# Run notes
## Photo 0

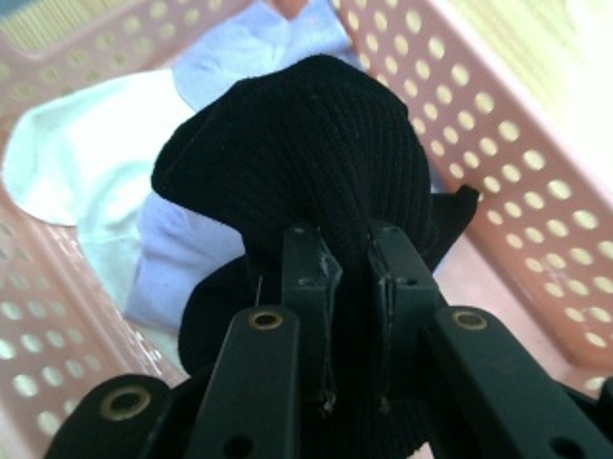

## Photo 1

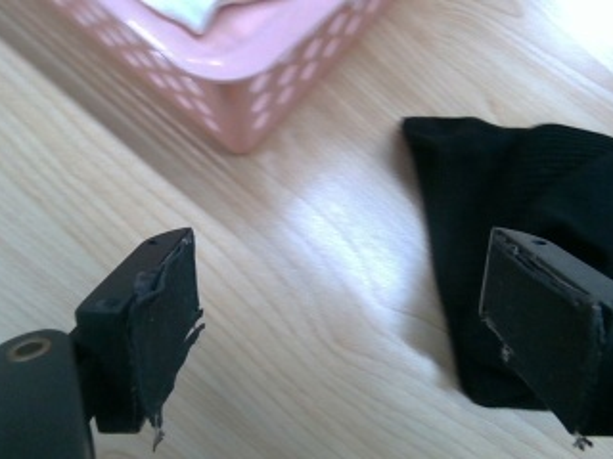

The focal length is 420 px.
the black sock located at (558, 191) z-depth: 0.164 m
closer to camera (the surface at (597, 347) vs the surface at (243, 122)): The surface at (597, 347)
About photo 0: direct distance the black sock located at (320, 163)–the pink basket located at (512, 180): 0.115 m
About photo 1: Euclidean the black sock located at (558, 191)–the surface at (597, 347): 0.118 m
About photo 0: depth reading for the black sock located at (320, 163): 0.107 m
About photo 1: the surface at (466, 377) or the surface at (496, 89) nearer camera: The surface at (466, 377)
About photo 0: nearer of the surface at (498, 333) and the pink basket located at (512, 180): The surface at (498, 333)
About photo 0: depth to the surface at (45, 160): 0.215 m
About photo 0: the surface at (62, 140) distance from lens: 0.216 m
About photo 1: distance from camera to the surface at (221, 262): 0.182 m
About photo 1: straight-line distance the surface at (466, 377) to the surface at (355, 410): 0.048 m
